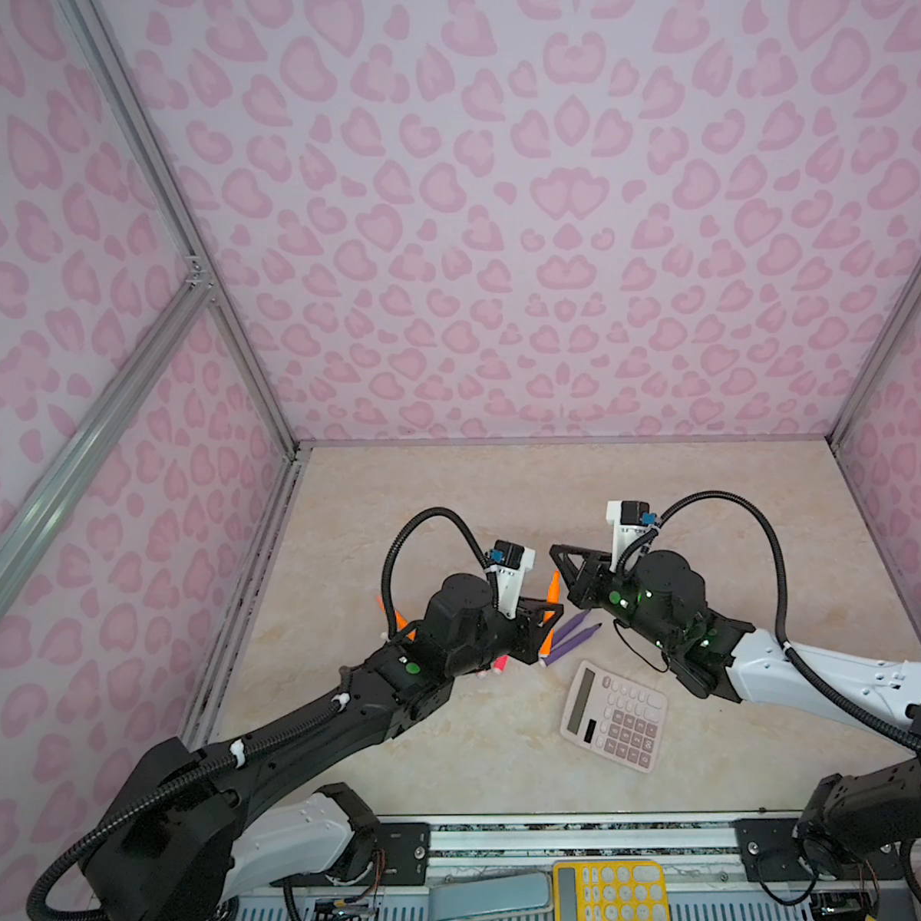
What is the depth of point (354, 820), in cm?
64.5
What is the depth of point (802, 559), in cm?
104.7
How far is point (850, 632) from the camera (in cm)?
95.8
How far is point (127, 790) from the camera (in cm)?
43.3
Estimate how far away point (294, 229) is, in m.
0.916
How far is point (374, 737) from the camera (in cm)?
56.4
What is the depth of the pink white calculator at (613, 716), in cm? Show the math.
Edge pixels: (597, 754), (629, 678)
Physical span: about 11.7 cm
Apparent span = sqrt((629 - 597)^2 + (754 - 678)^2) = 82 px
Focal length: about 570 px
Depth = focal length * physical span / apparent span = 570 * 11.7 / 82 = 81.3 cm
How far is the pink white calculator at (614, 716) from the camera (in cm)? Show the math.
Edge pixels: (566, 696), (661, 736)
Physical span: about 15.1 cm
Apparent span = sqrt((661 - 566)^2 + (736 - 696)^2) = 103 px
Depth = focal length * physical span / apparent span = 570 * 15.1 / 103 = 83.6 cm
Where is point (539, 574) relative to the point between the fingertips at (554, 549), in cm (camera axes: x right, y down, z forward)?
-2.2, 2.4, -6.9
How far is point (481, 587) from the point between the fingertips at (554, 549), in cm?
17.6
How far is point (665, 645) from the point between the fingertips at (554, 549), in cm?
20.4
